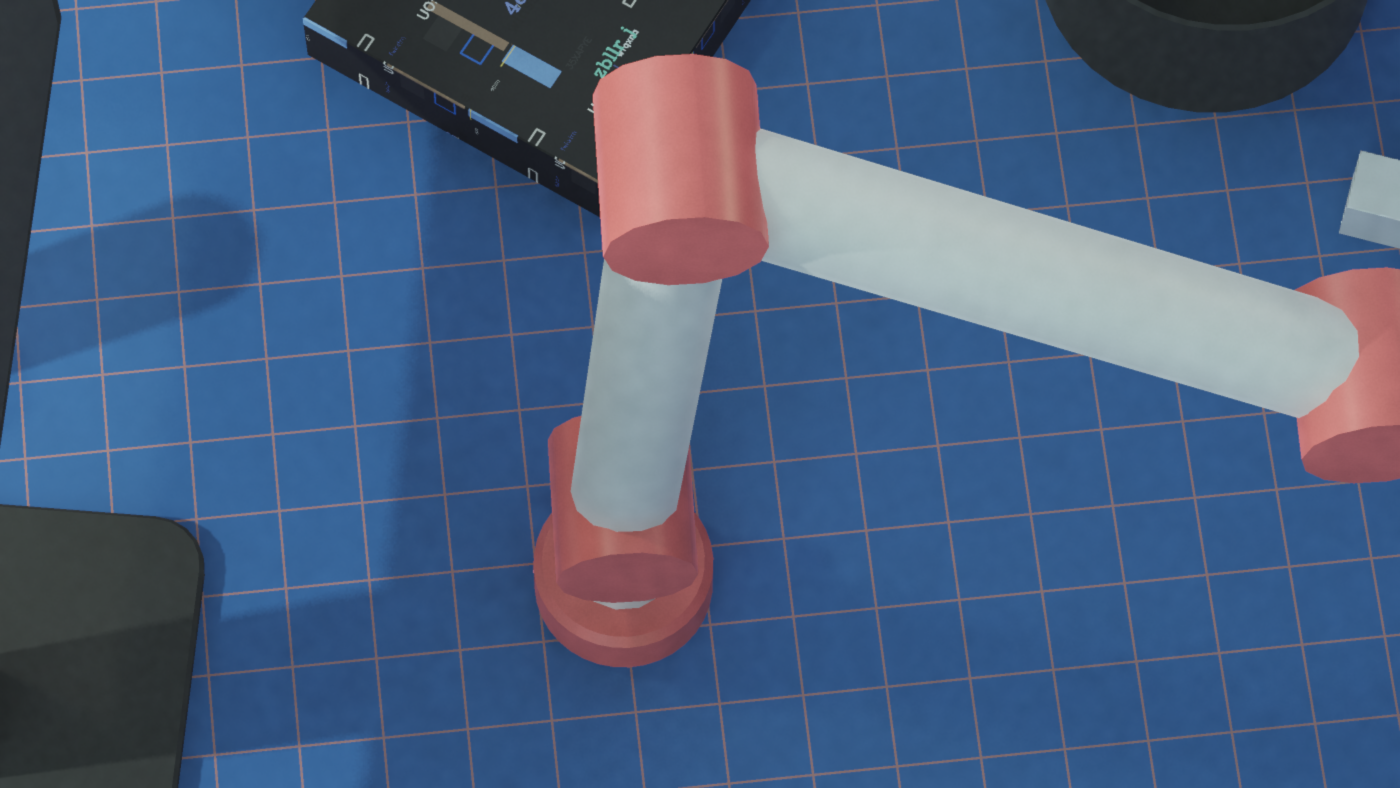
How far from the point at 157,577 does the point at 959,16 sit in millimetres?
487

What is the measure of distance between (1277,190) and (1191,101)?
60 millimetres

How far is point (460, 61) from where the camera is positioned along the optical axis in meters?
2.47

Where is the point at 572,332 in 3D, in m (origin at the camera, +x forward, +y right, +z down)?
(2.463, -0.061, -0.030)

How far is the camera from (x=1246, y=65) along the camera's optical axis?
2461 mm

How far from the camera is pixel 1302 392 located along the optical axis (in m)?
2.07

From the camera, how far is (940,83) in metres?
2.52

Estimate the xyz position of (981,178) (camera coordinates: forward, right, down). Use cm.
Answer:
(249.6, 13.7, -10.5)

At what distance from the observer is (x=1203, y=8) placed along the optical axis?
2528 mm

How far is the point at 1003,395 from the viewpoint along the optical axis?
2.45m

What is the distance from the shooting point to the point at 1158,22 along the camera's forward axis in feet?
7.97

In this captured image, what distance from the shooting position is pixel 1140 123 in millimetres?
2508

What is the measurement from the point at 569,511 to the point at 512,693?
0.439ft

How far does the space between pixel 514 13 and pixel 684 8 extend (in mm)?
82

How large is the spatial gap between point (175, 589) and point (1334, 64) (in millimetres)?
625

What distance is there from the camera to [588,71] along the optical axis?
2.47m

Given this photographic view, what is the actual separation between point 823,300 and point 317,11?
11.12 inches

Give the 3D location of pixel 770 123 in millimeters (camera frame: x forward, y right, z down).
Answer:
(2506, 35, -132)
